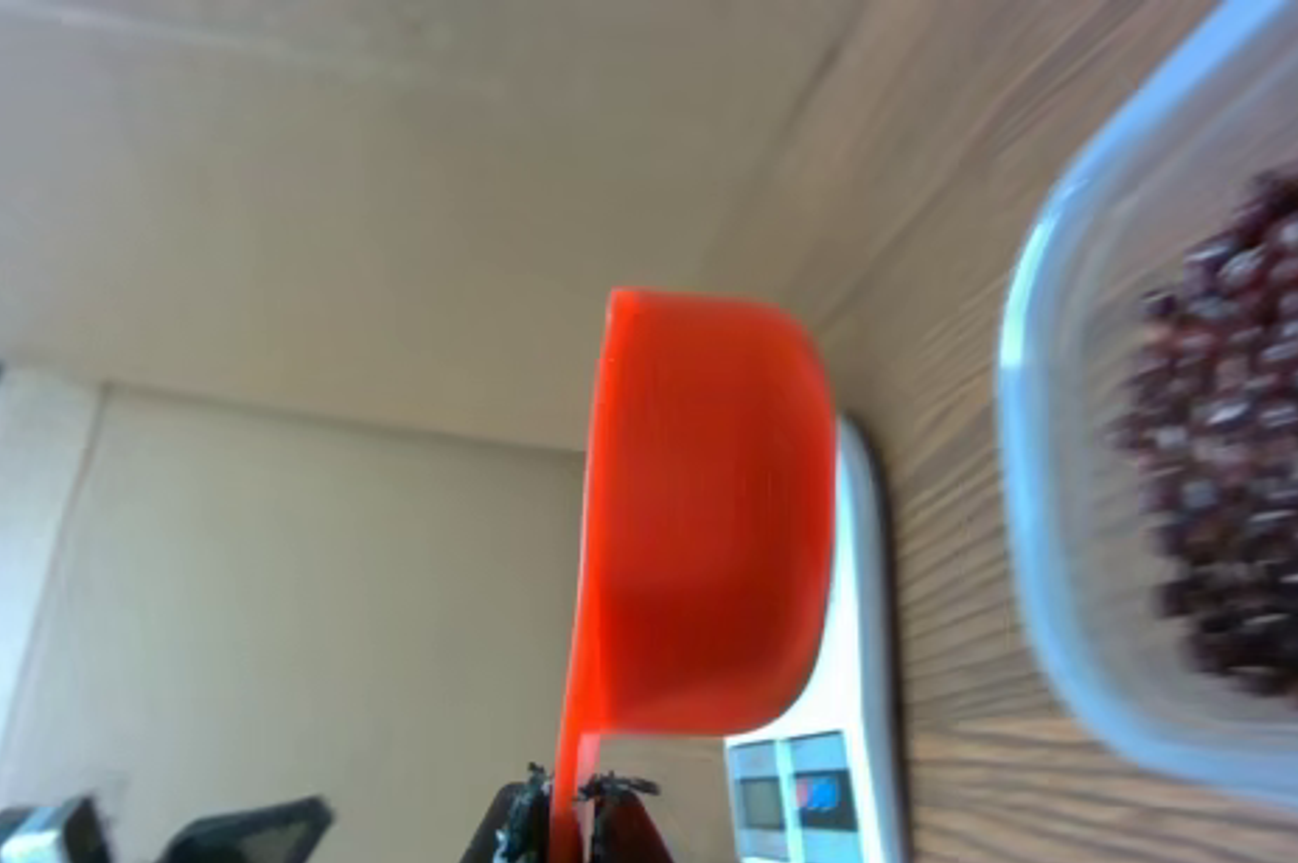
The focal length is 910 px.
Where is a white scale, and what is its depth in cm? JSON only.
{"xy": [814, 766], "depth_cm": 38.5}
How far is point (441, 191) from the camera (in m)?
0.676
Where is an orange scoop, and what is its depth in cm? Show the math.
Pixel: (702, 598)
Edges: (577, 605), (820, 630)
Size in the image = √((820 - 577)² + (630 - 605)²) = 244 px
Physical size ≈ 2.9 cm
Distance = focal length × physical size / size in the image = 910 × 2.9 / 244 = 10.8 cm
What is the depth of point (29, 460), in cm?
111.8
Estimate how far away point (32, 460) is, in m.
1.119
